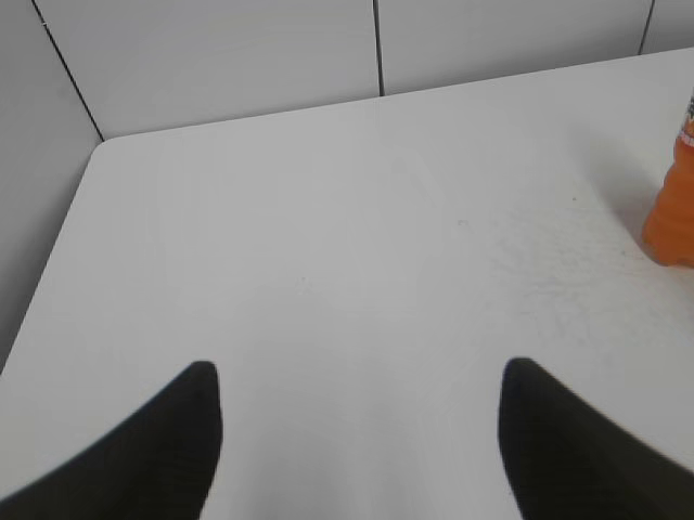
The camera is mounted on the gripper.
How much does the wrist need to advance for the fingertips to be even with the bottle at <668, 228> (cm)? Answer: 33.3
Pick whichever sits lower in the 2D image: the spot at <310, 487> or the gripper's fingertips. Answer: The spot at <310, 487>
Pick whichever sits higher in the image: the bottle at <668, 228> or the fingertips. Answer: The bottle at <668, 228>
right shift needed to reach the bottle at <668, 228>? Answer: Yes
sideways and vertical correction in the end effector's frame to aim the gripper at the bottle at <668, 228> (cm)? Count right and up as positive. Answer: (26.8, -7.7)
